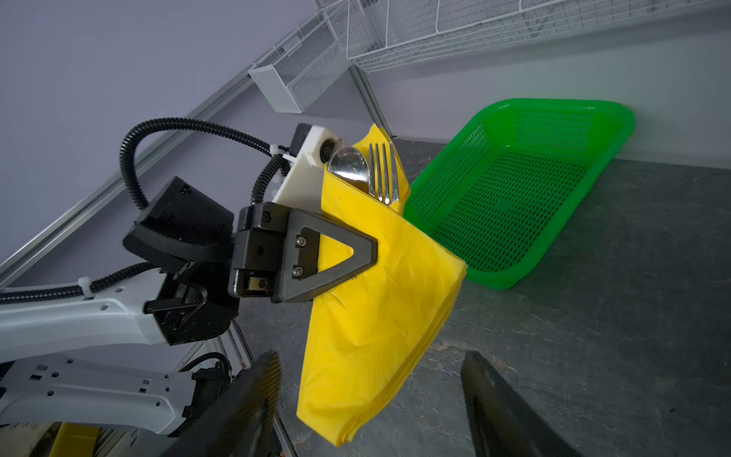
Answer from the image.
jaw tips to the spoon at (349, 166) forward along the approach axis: 124 mm
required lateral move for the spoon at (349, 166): left
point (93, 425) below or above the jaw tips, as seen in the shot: below
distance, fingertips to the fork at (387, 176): 113 mm
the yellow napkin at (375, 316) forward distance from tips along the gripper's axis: 51 mm
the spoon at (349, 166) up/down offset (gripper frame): up 35 mm
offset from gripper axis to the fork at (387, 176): right 14 mm / up 34 mm
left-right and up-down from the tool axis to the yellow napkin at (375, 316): right 5 mm / down 29 mm
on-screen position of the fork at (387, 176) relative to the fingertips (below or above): above
